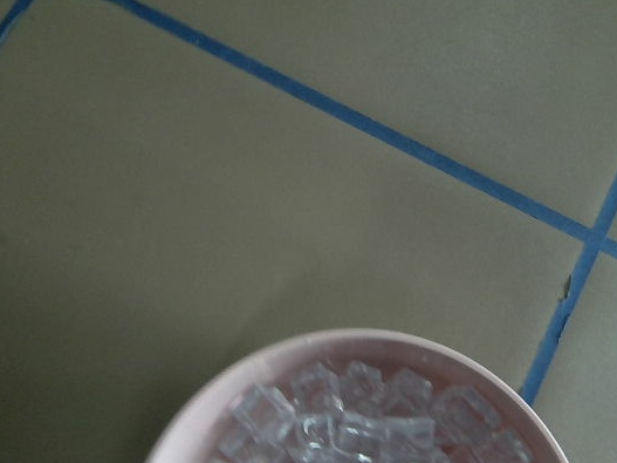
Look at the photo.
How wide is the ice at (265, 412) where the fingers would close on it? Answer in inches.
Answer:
Best guess: 1.1 inches.
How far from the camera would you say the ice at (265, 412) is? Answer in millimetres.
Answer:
The depth is 275 millimetres.
